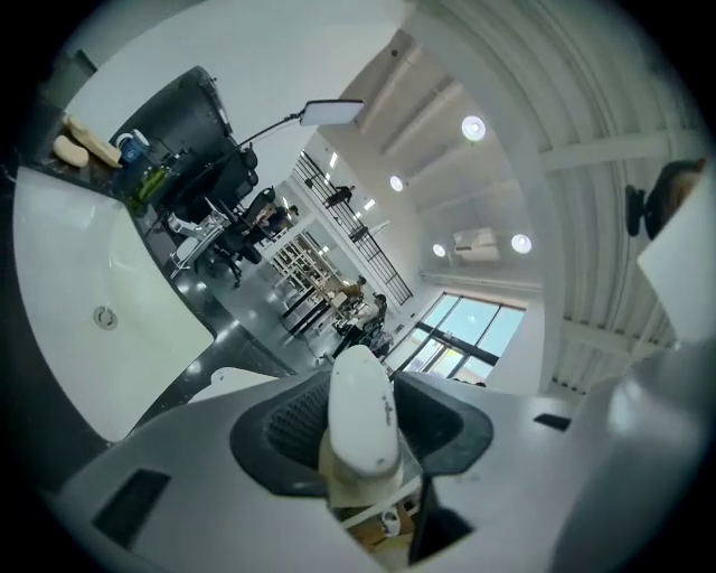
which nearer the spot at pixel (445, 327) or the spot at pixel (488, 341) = spot at pixel (488, 341)
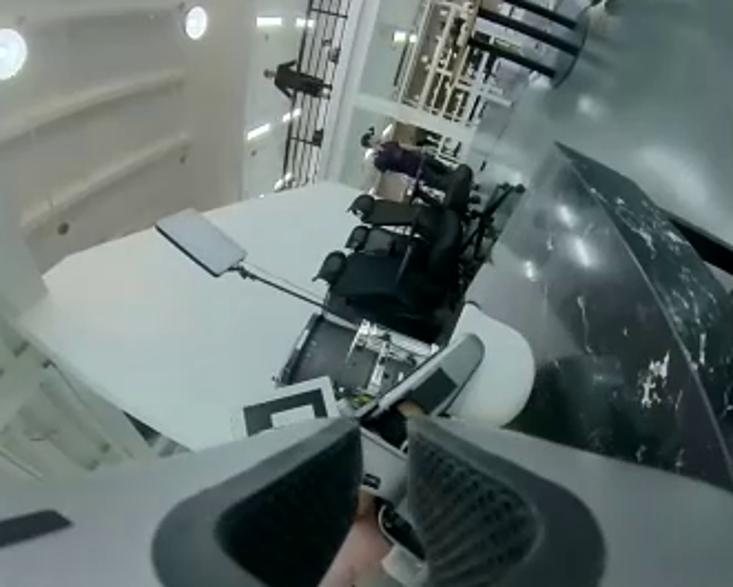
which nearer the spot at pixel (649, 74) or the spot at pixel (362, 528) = spot at pixel (362, 528)
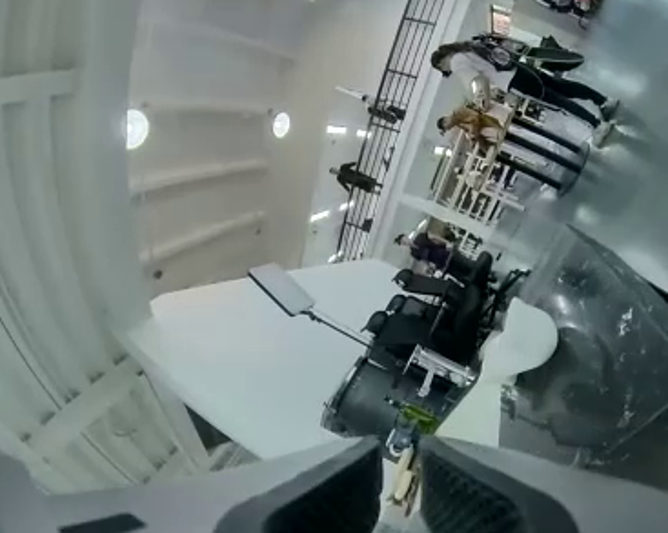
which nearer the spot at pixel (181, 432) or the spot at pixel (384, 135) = spot at pixel (181, 432)
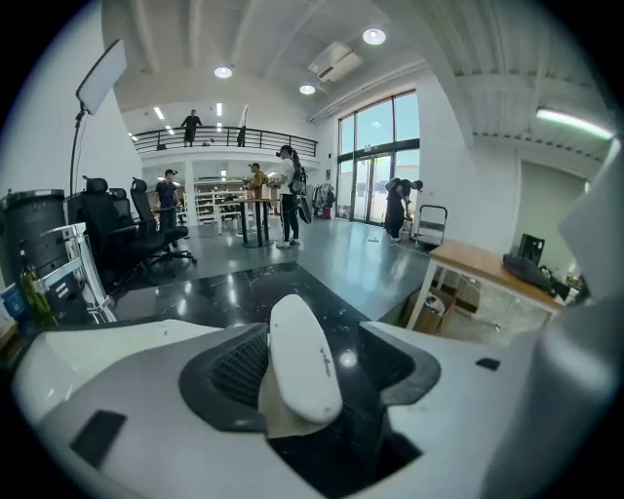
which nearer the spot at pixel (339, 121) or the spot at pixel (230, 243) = spot at pixel (230, 243)
